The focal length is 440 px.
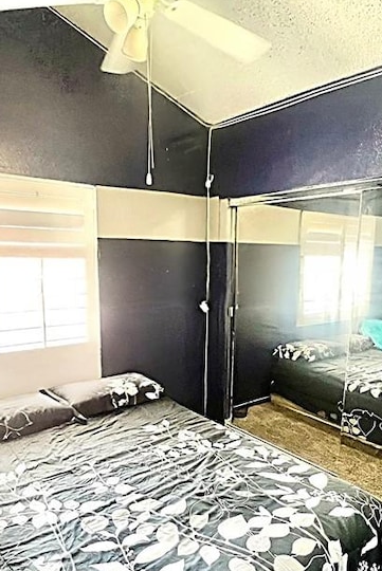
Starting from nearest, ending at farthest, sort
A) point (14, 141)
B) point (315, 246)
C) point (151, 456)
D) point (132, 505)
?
1. point (132, 505)
2. point (151, 456)
3. point (14, 141)
4. point (315, 246)

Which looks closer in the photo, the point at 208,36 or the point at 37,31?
the point at 208,36

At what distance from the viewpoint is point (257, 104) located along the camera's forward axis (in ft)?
10.6

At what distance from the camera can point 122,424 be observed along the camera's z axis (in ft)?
8.26

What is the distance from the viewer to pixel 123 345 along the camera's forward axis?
3.28 metres

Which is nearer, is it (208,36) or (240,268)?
(208,36)

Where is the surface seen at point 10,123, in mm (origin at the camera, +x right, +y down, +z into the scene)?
(-1096, -966, 2662)

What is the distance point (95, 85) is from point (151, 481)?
8.28 ft

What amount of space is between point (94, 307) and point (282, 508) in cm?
186

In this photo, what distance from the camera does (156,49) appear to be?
9.56ft

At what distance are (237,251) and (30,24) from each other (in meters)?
2.08

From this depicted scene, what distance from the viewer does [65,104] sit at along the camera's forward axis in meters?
2.90

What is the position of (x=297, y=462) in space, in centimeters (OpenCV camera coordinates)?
(51, 86, 213)

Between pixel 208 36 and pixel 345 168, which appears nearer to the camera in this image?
pixel 208 36

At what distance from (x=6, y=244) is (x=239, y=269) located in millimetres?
1835

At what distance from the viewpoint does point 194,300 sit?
12.2ft

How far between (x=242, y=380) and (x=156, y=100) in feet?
7.50

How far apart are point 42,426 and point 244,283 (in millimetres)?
1998

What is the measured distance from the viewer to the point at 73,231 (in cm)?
296

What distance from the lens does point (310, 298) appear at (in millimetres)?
3566

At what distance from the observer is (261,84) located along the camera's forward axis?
118 inches

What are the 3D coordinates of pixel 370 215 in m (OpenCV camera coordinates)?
(1.18, -0.45, 3.17)

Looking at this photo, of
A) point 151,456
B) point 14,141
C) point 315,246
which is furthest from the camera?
point 315,246
